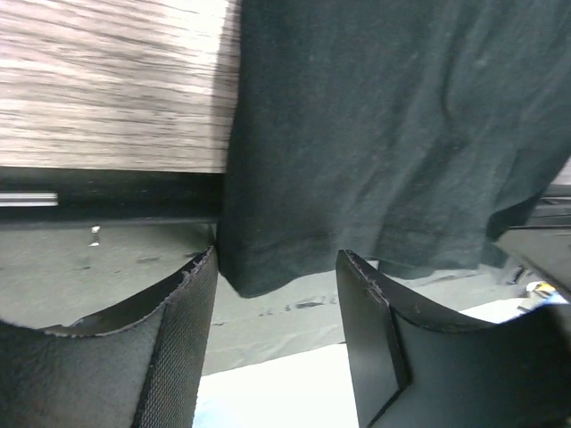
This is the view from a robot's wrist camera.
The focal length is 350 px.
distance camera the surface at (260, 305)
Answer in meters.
0.182 meters
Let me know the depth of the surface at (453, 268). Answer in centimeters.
19.4 centimeters
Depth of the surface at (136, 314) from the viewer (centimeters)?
8.3 centimeters
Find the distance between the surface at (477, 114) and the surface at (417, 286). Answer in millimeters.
128 millimeters
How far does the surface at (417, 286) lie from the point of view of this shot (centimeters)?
24.4 centimeters
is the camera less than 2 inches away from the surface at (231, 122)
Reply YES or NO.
NO
